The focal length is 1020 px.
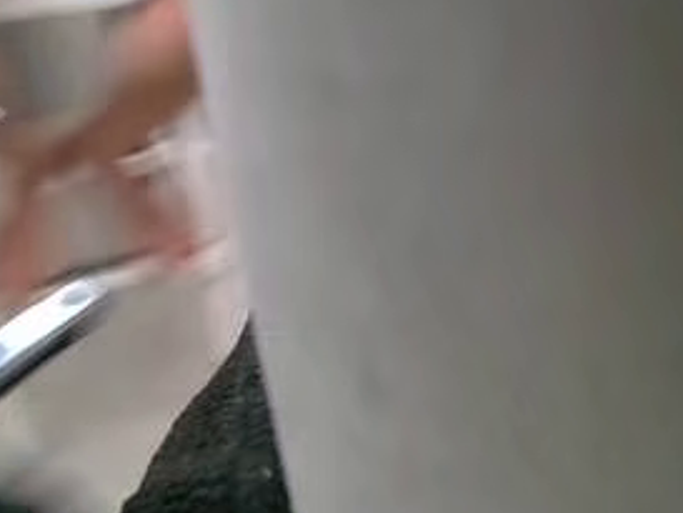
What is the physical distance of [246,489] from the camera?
7.0 centimetres

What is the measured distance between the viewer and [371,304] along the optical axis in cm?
5.9

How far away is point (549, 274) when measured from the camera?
0.05m

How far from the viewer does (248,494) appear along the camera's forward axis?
0.231ft

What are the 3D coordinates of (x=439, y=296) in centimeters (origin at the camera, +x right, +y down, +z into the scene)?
(0.5, 0.2, 5.5)

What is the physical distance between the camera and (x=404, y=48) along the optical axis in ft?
0.16

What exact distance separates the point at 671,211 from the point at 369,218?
17 mm

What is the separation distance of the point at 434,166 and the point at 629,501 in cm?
2.2

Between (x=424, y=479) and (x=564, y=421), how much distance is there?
1.1 centimetres

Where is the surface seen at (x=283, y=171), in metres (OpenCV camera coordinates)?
(-0.003, -0.005, 0.060)

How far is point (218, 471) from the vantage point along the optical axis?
0.07m

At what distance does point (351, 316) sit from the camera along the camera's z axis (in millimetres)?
60

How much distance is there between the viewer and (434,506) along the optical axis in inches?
2.47

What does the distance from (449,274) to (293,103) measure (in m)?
0.01

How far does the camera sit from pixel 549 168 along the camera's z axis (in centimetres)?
4.8

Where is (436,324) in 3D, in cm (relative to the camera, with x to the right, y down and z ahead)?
(0.5, 0.4, 5.6)
